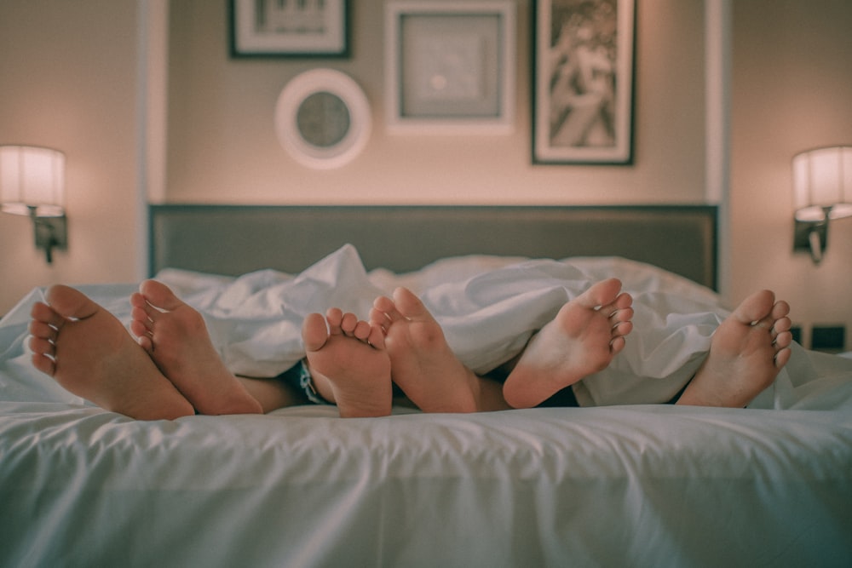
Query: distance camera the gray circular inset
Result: 191.0 cm
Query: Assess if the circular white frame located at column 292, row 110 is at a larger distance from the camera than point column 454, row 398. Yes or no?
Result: yes
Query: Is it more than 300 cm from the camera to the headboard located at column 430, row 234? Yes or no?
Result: no
